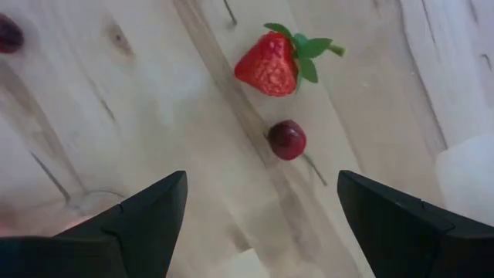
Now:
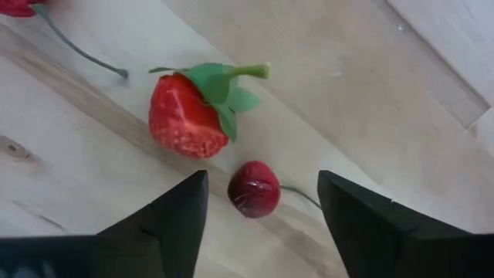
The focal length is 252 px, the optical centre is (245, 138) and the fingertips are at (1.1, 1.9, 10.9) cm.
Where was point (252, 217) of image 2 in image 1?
[279, 156]
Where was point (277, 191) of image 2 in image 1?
[304, 144]
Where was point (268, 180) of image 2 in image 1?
[301, 133]
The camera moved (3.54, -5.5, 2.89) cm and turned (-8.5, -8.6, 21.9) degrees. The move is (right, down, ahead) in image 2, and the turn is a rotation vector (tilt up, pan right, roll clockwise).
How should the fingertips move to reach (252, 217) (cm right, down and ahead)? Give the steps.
Same point in image 1: (279, 156)
Lens distortion: small
Without the rotation = (279, 156) rotated by (8.5, 8.6, -21.9) degrees = (315, 97)
Parallax in y = 97 - 217 = -120 px
Pixels from centre = 97 - 138 = -41 px
Depth = (focal length × move down - pixels from centre × move ahead) / parallax = (252 × (-5.5) - (-41) × 2.89) / (-120) = (-1386 - (-118.49)) / (-120) = -1267.51 / (-120) = 10.6 cm
Right of the camera = (x - centre x) × depth / focal length = (252 - 245) × 10.6 / 252 = 0.3 cm
Down from the camera = (y - centre y) × depth / focal length = (217 - 138) × 10.6 / 252 = 3.3 cm
From the fingertips = (right, down, depth) - fingertips = (0.3, 3.3, 10.6) - (1.1, 1.9, 10.9) = (-0.8, 1.4, -0.3) cm
Between the fingers? maybe
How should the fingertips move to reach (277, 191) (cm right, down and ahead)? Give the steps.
Same point in image 1: (304, 144)
Lens distortion: small
Without the rotation = (304, 144) rotated by (8.5, 8.6, -21.9) degrees = (336, 75)
Parallax in y = 75 - 191 = -116 px
Pixels from centre = 75 - 138 = -63 px
Depth = (focal length × move down - pixels from centre × move ahead) / parallax = (252 × (-5.5) - (-63) × 2.89) / (-116) = (-1386 - (-182.07)) / (-116) = -1203.93 / (-116) = 10.4 cm
Right of the camera = (x - centre x) × depth / focal length = (277 - 245) × 10.4 / 252 = 1.3 cm
Down from the camera = (y - centre y) × depth / focal length = (191 - 138) × 10.4 / 252 = 2.2 cm
From the fingertips = (right, down, depth) - fingertips = (1.3, 2.2, 10.4) - (1.1, 1.9, 10.9) = (0.2, 0.3, -0.5) cm
Between the fingers? yes
